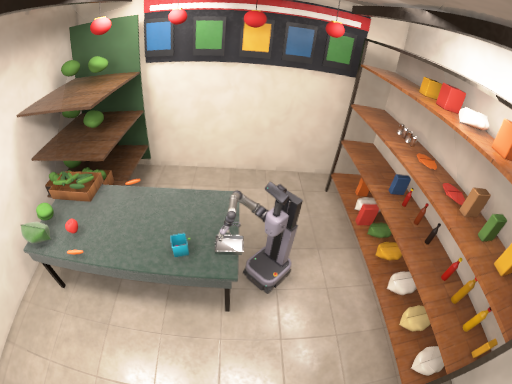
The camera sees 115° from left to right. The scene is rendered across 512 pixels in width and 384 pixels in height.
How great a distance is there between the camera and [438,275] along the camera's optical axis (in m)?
1.796

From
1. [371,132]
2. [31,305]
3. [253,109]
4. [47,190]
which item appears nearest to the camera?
[31,305]

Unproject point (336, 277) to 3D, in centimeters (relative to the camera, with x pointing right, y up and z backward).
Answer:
(98.1, -104.2, -289.8)

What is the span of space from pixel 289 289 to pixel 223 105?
277.6 cm

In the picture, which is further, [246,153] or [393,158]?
[246,153]

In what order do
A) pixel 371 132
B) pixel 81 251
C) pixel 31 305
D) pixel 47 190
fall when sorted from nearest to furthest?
pixel 81 251, pixel 31 305, pixel 47 190, pixel 371 132

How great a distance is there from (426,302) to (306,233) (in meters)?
1.985

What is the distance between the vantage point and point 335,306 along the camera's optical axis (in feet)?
8.486

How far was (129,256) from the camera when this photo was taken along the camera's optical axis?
6.429ft

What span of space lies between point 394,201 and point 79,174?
3.634m

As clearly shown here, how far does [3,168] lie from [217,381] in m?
3.153

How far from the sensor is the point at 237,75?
3.460 m

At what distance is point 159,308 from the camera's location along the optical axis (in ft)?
7.831

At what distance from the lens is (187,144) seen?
4161 millimetres

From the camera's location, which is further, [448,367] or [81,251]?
[81,251]

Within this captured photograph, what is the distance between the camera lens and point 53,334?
184.7 cm

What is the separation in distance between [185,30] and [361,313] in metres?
4.231

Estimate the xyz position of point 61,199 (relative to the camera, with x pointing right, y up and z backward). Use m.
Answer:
(-2.243, -0.086, -2.361)

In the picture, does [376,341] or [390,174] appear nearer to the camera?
[376,341]

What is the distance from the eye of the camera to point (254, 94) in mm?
3660

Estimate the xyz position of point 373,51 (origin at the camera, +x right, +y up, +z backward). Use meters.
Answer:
(1.777, 2.125, -3.188)

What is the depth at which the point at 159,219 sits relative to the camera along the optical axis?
2333mm

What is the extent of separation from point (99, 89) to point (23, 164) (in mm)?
1342
